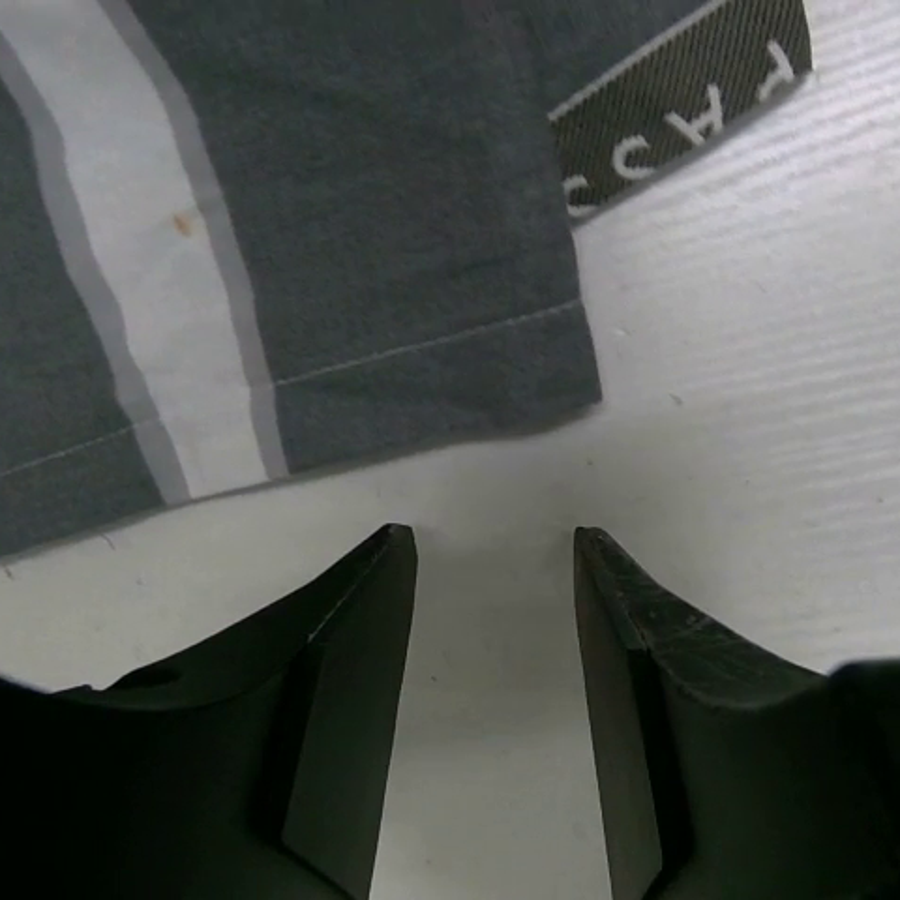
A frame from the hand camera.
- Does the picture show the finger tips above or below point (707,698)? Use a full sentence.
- The finger tips appear above point (707,698) in the picture.
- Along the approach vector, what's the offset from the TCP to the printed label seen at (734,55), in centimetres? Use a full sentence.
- The axial distance from the jaws to the printed label seen at (734,55) is 5.3 centimetres.
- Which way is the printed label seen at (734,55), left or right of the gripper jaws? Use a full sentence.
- Aligning the TCP with the printed label seen at (734,55) requires a shift to the right.
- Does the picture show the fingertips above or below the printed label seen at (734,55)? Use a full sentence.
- The fingertips appear below the printed label seen at (734,55) in the picture.
